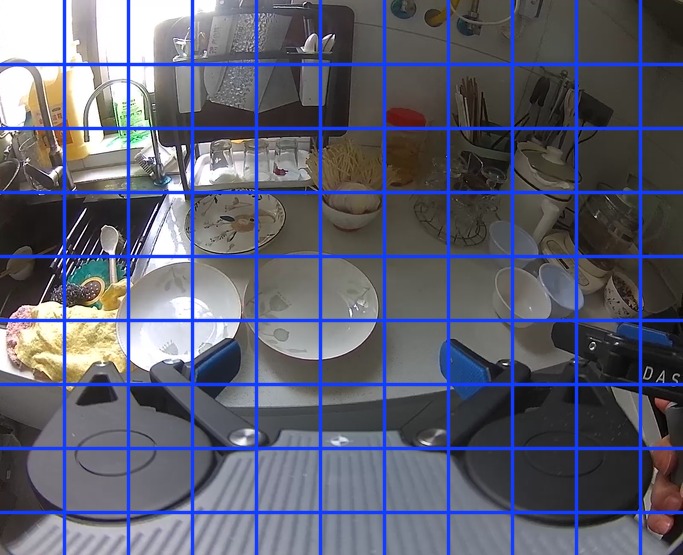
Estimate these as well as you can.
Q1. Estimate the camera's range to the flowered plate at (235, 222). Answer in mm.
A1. 554 millimetres

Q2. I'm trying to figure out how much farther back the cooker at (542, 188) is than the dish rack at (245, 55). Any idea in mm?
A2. 146 millimetres

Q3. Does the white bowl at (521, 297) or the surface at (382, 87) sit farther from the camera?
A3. the surface at (382, 87)

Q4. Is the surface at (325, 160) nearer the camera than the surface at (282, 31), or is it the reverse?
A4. the surface at (282, 31)

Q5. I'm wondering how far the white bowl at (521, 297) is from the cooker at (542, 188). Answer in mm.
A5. 249 millimetres

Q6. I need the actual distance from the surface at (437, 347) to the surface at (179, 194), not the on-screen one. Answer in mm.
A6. 582 millimetres

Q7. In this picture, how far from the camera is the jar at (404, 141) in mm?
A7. 657 millimetres

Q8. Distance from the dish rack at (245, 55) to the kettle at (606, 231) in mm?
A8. 770 millimetres

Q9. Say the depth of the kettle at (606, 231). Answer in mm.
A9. 502 millimetres

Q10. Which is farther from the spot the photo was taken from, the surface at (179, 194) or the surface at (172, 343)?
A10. the surface at (179, 194)

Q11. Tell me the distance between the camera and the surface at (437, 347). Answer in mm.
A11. 443 millimetres

